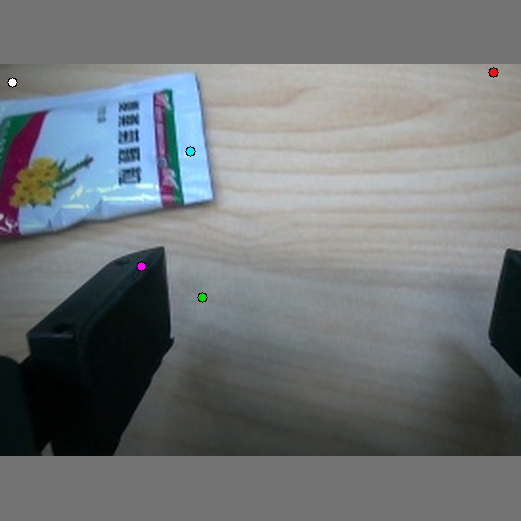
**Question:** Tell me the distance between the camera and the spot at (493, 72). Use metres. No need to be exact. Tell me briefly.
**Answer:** About 0.16 m.

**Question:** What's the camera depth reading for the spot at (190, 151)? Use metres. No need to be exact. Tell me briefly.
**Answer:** About 0.14 m.

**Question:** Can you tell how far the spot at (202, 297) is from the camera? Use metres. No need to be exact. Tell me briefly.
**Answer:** Depth: 0.12 m.

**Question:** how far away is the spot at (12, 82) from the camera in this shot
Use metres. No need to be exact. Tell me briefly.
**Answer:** I'd estimate 0.18 m.

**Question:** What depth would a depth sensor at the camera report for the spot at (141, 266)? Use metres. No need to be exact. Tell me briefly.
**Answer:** 0.08 m.

